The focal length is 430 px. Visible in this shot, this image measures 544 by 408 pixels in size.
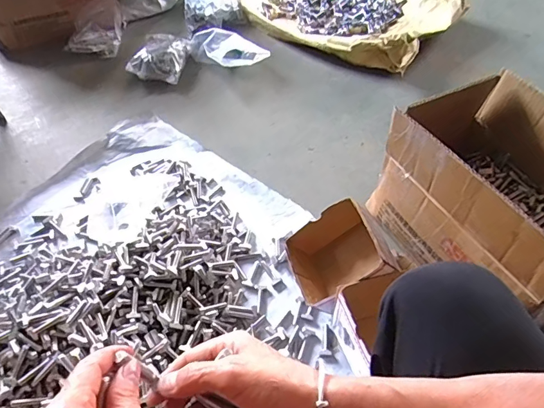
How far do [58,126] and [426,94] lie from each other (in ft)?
3.076

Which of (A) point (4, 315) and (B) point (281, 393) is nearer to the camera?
(B) point (281, 393)

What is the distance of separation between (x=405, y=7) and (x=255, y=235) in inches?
37.77

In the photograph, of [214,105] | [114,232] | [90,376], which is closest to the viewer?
[90,376]

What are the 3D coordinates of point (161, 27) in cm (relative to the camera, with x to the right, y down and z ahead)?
(-37.0, -59.3, 144.2)

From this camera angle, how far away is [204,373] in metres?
0.290

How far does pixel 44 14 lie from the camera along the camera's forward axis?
4.051ft

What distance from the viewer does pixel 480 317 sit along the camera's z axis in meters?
0.342

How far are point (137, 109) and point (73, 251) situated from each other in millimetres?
442

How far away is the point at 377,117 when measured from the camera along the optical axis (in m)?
1.077

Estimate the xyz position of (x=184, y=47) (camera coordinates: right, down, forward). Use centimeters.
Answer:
(-24.6, -43.9, 120.5)

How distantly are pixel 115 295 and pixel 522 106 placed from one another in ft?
2.466

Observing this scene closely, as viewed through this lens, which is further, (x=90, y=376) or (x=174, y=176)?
(x=174, y=176)

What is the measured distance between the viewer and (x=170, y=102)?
3.615ft

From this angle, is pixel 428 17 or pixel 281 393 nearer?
pixel 281 393

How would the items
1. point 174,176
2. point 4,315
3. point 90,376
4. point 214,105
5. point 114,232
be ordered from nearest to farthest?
point 90,376, point 4,315, point 114,232, point 174,176, point 214,105

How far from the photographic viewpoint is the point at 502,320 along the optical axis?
1.121 ft

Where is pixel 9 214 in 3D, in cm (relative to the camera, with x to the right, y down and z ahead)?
(-54.0, 2.2, 88.3)

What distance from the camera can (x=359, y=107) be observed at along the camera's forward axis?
1.118 m

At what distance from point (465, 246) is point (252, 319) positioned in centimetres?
36.2

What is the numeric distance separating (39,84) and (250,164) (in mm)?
688

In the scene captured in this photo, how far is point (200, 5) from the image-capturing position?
1234 mm

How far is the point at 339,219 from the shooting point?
72.1 centimetres
